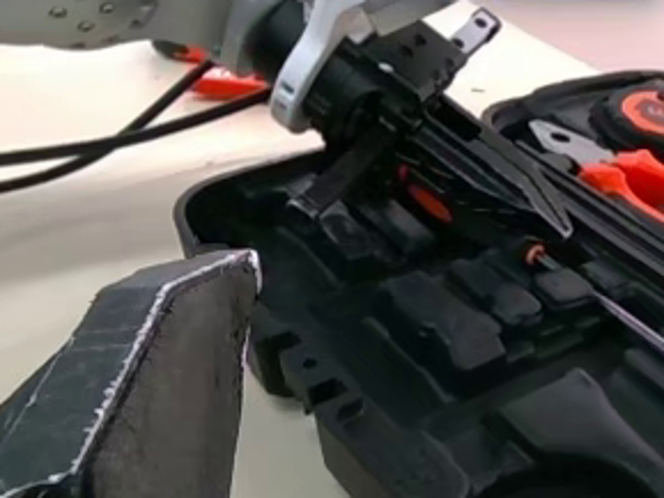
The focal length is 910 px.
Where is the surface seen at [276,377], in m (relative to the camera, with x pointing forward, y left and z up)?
(0.306, 0.017, -0.042)

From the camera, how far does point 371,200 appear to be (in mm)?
372

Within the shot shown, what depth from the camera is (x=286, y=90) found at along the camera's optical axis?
13.36 inches

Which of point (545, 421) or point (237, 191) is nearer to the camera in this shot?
point (545, 421)

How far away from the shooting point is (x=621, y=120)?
1.381ft

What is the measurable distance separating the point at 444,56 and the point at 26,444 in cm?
30.2

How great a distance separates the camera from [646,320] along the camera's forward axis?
310 millimetres

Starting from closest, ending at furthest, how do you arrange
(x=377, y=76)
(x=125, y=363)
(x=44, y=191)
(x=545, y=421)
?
(x=125, y=363)
(x=545, y=421)
(x=377, y=76)
(x=44, y=191)

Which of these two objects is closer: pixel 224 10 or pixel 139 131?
pixel 224 10

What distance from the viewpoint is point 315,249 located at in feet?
1.169

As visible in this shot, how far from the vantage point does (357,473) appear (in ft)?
0.848

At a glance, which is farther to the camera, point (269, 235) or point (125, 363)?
point (269, 235)

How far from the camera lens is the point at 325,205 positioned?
1.185 ft

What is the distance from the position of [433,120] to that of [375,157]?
2.7 cm

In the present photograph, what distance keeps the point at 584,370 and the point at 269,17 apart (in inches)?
6.89

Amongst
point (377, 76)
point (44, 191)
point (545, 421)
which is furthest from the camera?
point (44, 191)

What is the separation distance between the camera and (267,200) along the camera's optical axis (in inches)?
14.83

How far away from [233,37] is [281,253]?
0.276 feet

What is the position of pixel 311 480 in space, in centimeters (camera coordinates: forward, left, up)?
(27.9, 0.6, -7.0)

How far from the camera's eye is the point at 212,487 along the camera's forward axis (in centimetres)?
8.4

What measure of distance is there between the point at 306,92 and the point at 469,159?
0.223ft

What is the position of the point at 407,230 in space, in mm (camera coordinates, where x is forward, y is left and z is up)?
(359, -30, 8)

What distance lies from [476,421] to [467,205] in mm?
107
